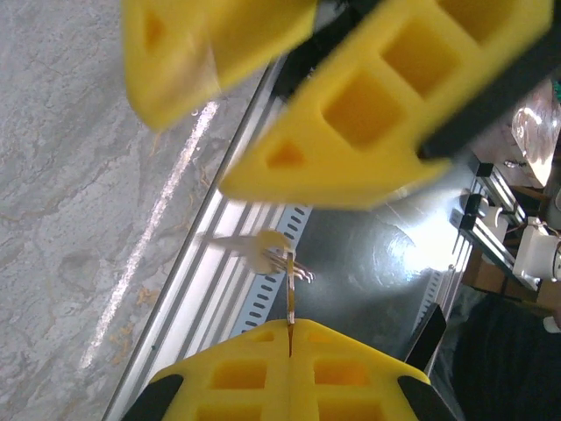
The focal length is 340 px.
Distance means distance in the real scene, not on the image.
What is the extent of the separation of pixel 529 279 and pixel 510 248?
10.9 cm

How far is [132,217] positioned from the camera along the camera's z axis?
296 mm

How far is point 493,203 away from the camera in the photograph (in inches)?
28.67

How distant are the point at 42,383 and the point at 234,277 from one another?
0.18m

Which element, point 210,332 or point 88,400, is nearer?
point 88,400

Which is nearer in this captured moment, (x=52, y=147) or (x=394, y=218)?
(x=52, y=147)

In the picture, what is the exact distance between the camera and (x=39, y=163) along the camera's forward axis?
0.25 metres

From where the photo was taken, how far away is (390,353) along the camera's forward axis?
567 millimetres

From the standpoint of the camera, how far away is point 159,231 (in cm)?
31.2

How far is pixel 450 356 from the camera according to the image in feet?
2.73

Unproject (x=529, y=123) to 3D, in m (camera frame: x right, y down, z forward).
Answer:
(0.449, -0.156, 0.607)

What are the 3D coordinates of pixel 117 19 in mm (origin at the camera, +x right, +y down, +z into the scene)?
(-129, -152, 271)

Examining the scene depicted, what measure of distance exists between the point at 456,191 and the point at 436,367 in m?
0.46

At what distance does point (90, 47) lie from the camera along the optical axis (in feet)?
0.86

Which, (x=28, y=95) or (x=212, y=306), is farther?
(x=212, y=306)

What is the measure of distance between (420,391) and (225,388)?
0.04 m

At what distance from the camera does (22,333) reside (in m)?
0.26
